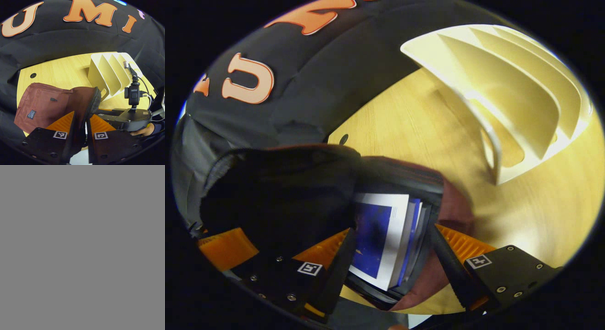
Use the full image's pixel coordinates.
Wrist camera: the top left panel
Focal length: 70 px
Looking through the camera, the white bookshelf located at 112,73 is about 364 mm away.
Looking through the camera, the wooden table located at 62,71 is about 552 mm away.
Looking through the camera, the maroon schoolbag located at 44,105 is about 284 mm away.
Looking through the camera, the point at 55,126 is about 75 mm away.
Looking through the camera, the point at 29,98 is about 284 mm away.
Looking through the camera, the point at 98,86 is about 395 mm away.
